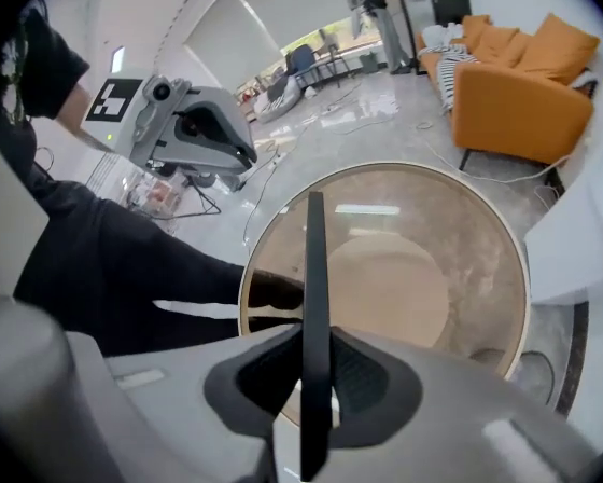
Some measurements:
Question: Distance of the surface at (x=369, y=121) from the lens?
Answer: 3.9 ft from the camera.

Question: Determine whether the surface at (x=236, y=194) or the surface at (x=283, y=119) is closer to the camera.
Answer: It looks like the surface at (x=236, y=194) is nearer.

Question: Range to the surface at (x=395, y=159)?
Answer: 3.0 ft.

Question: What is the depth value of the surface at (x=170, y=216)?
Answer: 9.2 ft.

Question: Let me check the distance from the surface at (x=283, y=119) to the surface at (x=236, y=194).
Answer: That's roughly 5.2 ft.

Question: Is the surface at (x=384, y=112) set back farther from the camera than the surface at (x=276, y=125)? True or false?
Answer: false

